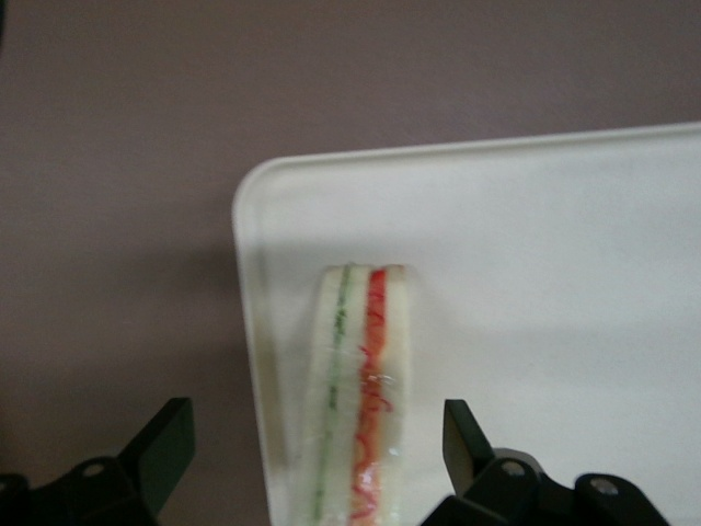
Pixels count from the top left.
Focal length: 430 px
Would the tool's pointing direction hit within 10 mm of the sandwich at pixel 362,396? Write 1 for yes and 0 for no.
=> 0
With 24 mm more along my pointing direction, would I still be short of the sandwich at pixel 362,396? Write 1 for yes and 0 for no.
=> 1
